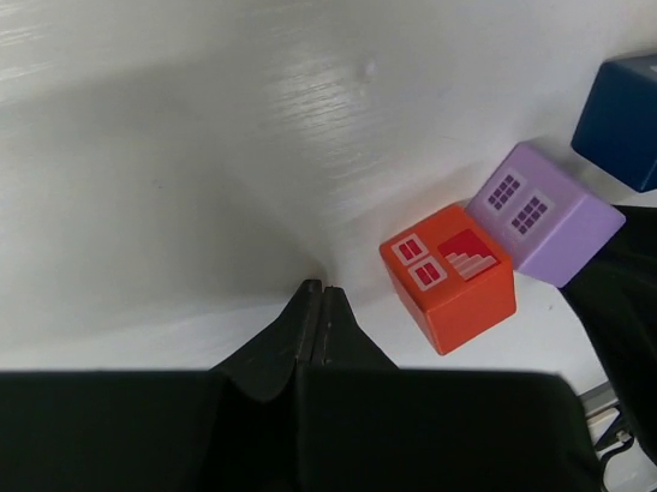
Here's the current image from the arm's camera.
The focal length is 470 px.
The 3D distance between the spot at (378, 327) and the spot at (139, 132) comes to 11 cm.
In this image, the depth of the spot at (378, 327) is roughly 18 cm.
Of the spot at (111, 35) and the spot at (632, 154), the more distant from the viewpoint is the spot at (632, 154).
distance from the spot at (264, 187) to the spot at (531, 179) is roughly 8 cm
